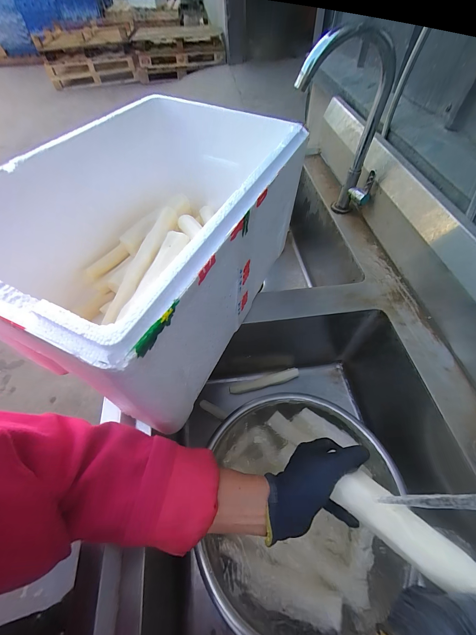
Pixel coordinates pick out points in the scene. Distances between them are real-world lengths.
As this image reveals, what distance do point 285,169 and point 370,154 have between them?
0.39 meters

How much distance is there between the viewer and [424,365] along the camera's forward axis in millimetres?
423

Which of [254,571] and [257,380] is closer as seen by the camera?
[254,571]

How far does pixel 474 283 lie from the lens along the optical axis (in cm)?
37.6

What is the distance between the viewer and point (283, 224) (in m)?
0.49

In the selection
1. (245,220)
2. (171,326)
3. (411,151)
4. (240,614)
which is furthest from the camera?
(411,151)

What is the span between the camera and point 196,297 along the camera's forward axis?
0.780ft

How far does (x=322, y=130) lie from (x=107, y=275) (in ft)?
2.79

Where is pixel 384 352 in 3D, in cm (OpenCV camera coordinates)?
(28.0, 6.6, 49.8)

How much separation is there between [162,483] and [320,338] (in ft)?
1.45

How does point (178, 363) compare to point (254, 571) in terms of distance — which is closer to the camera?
point (178, 363)

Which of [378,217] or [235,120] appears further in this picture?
[378,217]

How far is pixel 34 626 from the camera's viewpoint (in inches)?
17.88

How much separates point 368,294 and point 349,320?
0.06 m

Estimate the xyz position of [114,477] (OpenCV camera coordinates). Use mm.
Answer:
(-109, 142, 231)

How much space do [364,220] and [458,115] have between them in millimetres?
236

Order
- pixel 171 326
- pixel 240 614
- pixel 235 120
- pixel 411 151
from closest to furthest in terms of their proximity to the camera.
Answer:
pixel 171 326 → pixel 240 614 → pixel 235 120 → pixel 411 151

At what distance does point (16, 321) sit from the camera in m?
0.19

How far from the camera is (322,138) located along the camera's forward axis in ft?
2.84

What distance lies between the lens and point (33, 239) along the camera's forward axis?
0.54 metres

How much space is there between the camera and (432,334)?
453 mm

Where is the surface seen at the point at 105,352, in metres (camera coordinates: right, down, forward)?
(-0.090, 0.024, 0.177)

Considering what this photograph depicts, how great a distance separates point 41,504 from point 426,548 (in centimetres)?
33.5
